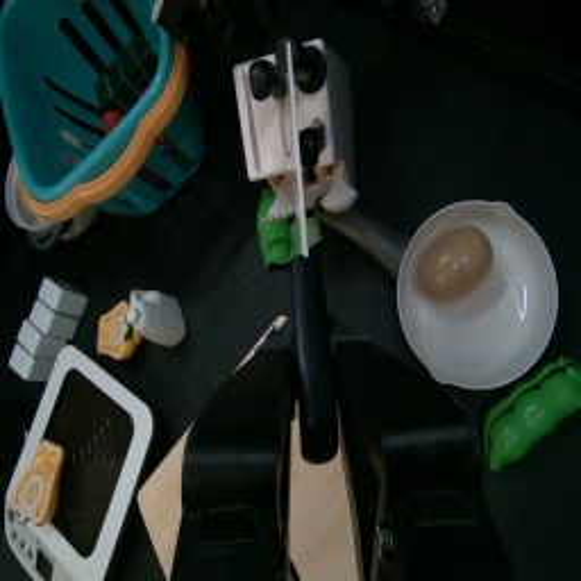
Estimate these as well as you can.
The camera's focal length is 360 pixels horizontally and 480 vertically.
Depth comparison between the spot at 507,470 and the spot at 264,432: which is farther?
the spot at 507,470
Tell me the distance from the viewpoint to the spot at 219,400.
approximately 9 cm
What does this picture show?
A black gripper holds a toy-like knife over a dark surface scattered with play kitchen items.
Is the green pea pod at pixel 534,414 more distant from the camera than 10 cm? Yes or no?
yes
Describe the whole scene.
Various toy kitchen items are spread out on a dark surface, seen from above past a black gripper. A teal basket with an orange rim is at the upper left, a white-framed tray-like toy is at the lower left, and a pan holding a brown egg is on the right. A pale knife block stands near the top, and green pod-shaped toys lie around.
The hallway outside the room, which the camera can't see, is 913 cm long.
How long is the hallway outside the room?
913 cm
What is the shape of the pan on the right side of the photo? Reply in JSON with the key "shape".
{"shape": "round"}
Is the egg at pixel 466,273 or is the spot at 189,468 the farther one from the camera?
the egg at pixel 466,273
